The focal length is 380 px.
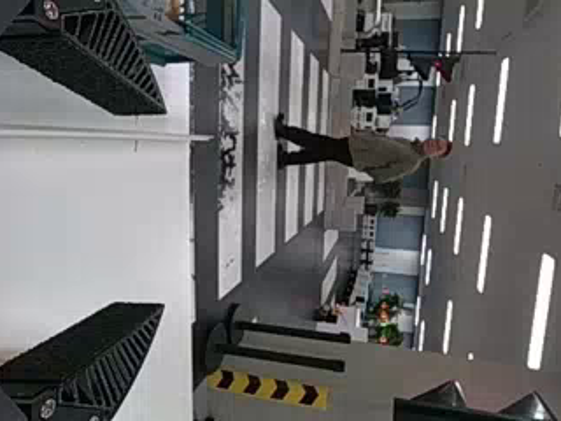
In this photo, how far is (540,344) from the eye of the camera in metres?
3.595

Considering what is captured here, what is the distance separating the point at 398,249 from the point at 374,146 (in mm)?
10800

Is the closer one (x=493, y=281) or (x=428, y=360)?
(x=428, y=360)

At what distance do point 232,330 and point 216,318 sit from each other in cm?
27.1

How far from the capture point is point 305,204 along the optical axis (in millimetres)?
5111

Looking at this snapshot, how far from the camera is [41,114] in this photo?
37.8 cm

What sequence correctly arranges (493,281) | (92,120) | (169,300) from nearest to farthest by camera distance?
(92,120) → (169,300) → (493,281)

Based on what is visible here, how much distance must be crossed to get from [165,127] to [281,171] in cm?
331.9

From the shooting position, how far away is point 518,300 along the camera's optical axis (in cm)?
434.4

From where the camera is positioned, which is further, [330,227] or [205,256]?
[330,227]

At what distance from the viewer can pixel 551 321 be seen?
11.220 ft

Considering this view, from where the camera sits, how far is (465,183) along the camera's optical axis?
779.3 centimetres

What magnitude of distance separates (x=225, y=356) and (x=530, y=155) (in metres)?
4.026

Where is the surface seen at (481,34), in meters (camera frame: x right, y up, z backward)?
(3.912, 3.443, -7.159)

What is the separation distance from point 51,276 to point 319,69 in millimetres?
5474

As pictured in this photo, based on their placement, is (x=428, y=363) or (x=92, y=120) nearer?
(x=92, y=120)

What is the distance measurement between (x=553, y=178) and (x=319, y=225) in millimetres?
3462

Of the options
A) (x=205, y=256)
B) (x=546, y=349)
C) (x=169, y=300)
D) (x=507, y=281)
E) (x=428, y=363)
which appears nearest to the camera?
(x=169, y=300)

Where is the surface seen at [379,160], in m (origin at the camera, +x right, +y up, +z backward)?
(1.115, 0.563, -4.223)

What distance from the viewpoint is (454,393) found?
5.500 feet

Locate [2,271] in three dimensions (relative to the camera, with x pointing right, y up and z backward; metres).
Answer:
(-0.250, -0.054, -0.352)

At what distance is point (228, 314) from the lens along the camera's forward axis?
9.247 ft

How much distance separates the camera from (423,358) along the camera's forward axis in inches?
110.11
